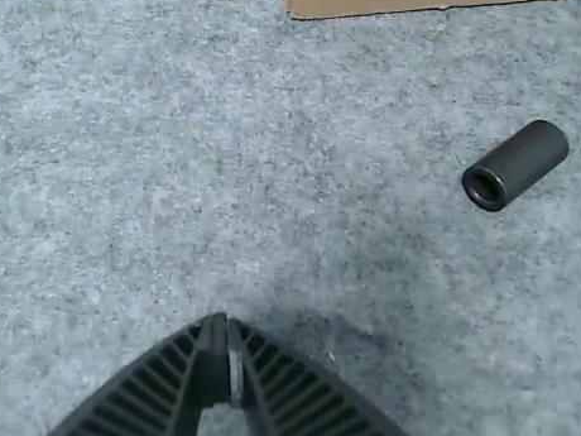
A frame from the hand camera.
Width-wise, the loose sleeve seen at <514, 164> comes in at 17 millimeters.
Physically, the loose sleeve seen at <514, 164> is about 38 millimeters in length.
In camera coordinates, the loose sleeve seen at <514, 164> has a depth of 191 millimeters.
